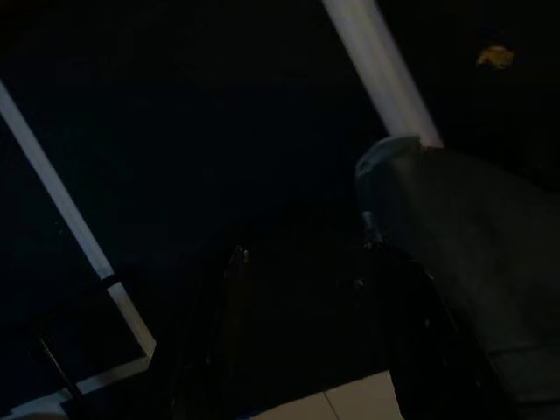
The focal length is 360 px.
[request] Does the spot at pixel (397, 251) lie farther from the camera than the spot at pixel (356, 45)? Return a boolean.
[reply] False
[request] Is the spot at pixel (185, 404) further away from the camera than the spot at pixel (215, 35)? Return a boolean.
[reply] False
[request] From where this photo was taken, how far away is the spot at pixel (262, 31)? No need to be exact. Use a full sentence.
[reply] From the lens, the spot at pixel (262, 31) is about 43 centimeters away.
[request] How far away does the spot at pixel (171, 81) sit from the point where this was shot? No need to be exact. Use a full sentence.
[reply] Measured from the camera, the spot at pixel (171, 81) is 47 centimeters away.
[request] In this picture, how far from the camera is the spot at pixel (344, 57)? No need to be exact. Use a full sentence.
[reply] From where the picture was taken, the spot at pixel (344, 57) is about 42 centimeters away.
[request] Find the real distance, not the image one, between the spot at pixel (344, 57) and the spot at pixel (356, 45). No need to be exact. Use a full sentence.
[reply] The real-world distance between the spot at pixel (344, 57) and the spot at pixel (356, 45) is approximately 2 centimeters.
